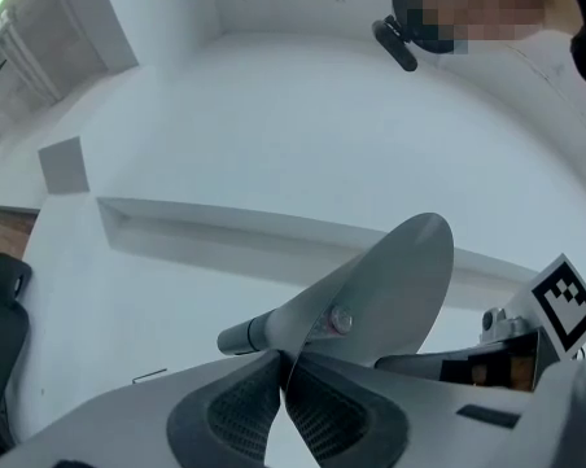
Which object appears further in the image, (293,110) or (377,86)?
(377,86)

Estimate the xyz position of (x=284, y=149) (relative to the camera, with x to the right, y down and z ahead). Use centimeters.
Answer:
(-2.5, -26.9, 60.5)

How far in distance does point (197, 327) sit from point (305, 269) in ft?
1.297

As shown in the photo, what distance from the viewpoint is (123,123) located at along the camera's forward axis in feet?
1.922

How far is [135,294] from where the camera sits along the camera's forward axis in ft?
1.815

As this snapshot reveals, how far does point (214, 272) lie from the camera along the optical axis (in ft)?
1.988

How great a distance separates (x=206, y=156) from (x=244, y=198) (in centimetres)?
22.6

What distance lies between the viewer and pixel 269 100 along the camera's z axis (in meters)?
0.720

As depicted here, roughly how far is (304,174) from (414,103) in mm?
765

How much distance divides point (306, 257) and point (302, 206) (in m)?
0.192

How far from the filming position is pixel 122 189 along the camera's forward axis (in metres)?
0.540

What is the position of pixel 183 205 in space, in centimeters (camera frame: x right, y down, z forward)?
(-32.7, -9.2, 53.9)

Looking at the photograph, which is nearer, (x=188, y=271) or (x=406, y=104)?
(x=188, y=271)

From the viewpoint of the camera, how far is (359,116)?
2.303 feet

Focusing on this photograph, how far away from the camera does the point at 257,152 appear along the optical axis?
23.54 inches

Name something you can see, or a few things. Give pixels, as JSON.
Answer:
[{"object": "small shiny screw", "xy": [341, 319]}]

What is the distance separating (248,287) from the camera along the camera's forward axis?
0.593 metres
